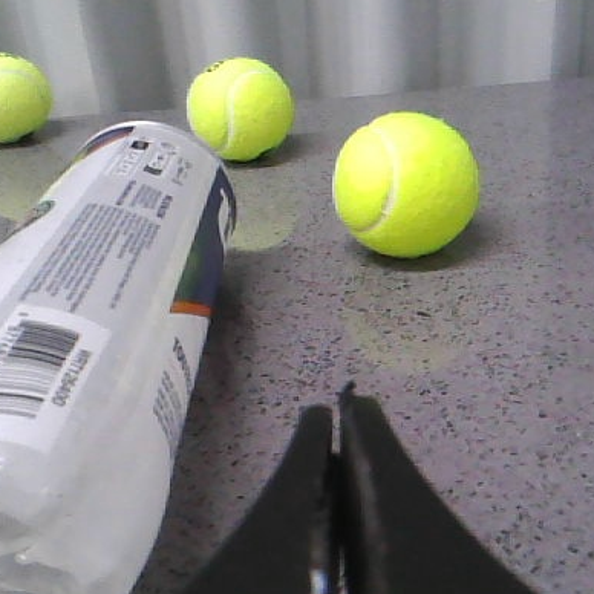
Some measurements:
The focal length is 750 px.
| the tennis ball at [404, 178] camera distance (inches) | 12.3 |
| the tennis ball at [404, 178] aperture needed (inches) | 2.5 |
